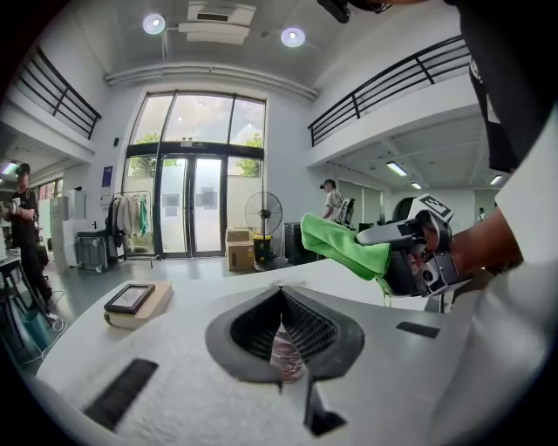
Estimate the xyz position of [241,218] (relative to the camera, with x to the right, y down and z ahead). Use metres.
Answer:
(-0.944, -0.105, 3.215)

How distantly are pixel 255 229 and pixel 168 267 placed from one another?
2010 mm

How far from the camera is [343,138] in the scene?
230.7cm

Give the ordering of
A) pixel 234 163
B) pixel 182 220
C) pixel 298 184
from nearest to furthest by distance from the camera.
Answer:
pixel 182 220 → pixel 234 163 → pixel 298 184

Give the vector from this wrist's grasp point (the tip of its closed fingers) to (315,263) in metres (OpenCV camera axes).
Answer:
(0.218, 0.203, 0.672)

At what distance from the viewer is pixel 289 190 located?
3369mm

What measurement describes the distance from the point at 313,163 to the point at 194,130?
3.225m

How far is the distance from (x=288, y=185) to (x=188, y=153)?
2598 millimetres

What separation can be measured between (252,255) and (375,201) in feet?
18.996

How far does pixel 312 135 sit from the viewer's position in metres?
3.432

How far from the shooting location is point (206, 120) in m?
2.649

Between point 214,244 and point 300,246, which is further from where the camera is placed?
point 214,244

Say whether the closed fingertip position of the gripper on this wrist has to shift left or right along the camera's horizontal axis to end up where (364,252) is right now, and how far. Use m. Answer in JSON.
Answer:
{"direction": "right", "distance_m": 0.101}

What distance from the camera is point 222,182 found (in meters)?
2.974

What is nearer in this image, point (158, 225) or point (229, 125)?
point (158, 225)

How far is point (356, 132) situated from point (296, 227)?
87.65 inches

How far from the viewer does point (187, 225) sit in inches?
106.41

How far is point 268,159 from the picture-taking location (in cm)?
311.7

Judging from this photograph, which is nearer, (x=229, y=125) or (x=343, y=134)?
(x=343, y=134)

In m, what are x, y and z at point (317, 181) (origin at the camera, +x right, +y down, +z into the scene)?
(1.154, -1.212, 3.717)

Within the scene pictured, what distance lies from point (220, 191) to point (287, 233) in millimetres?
1882

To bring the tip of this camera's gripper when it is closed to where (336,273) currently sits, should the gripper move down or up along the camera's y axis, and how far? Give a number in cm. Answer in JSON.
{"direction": "down", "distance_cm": 20.9}

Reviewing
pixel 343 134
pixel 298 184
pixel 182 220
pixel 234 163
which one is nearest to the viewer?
pixel 343 134

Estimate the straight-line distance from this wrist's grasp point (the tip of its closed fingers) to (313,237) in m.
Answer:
0.124

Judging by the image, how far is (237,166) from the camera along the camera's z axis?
3112 mm

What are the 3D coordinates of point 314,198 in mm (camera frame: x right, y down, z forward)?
(1026, -703, 3696)

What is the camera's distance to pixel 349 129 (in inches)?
84.28
